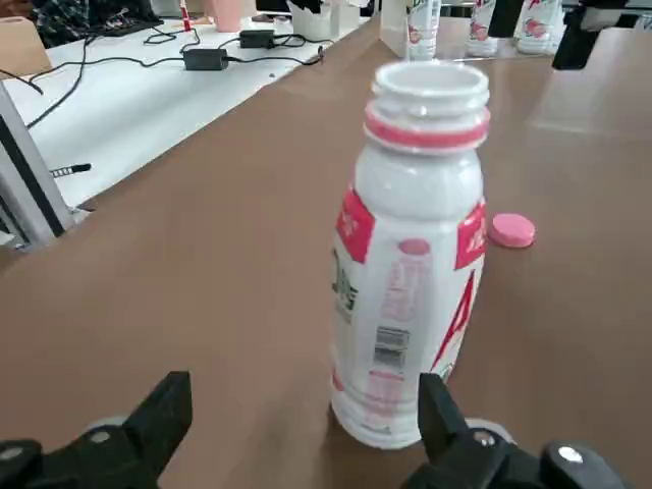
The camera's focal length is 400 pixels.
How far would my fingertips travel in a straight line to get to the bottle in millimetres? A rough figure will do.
around 60 millimetres

